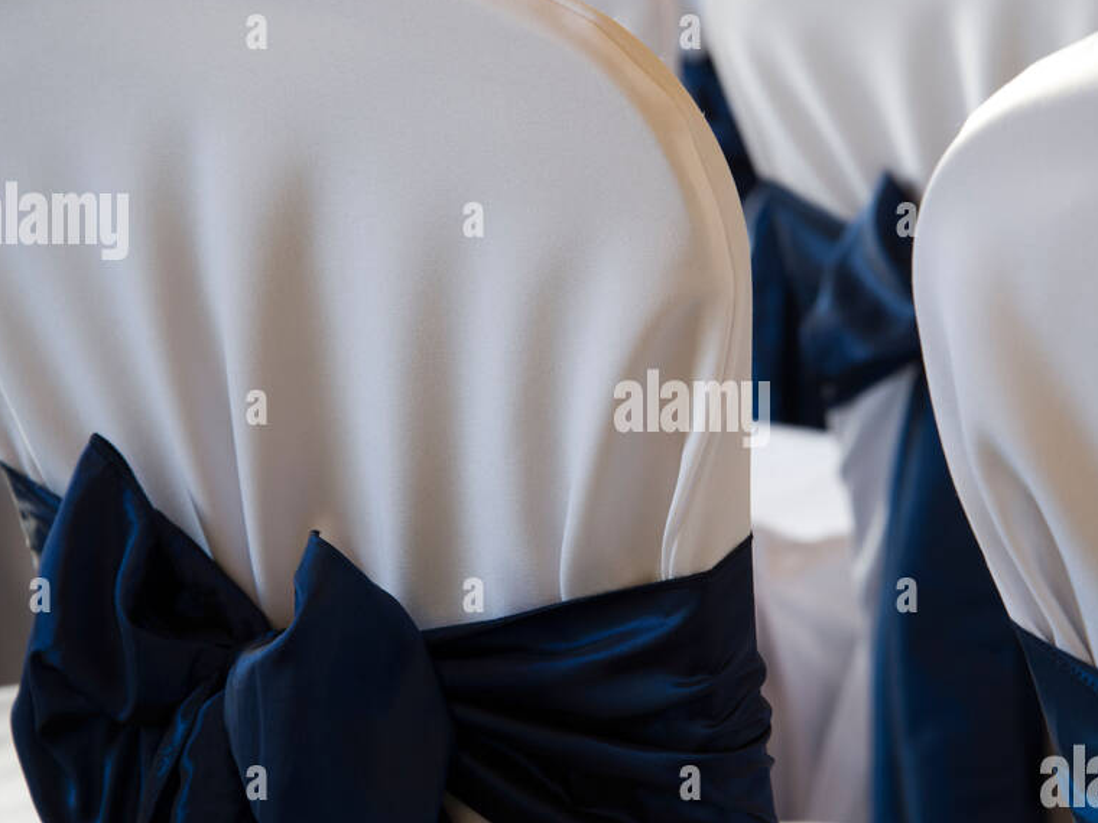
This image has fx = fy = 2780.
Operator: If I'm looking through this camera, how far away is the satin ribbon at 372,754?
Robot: 4.0 ft.
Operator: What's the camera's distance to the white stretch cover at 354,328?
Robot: 4.1 ft.
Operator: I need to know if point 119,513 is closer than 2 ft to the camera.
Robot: No.
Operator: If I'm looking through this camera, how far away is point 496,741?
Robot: 4.1 ft.
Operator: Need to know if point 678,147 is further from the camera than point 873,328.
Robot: No.
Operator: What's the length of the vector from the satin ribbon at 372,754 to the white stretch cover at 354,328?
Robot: 0.6 ft.
